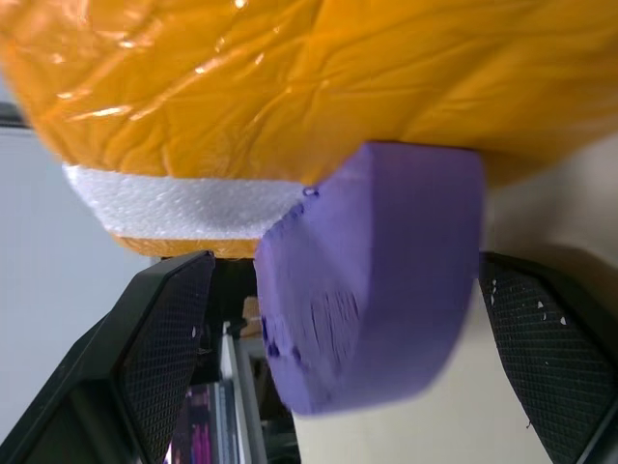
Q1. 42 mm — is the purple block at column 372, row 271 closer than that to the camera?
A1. no

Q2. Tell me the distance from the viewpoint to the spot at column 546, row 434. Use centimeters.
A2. 7.3 cm

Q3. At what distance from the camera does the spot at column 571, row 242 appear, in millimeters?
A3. 87 mm

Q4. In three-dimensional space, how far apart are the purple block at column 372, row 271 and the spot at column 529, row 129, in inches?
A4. 1.4 in

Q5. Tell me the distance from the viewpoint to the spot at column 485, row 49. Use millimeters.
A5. 52 mm

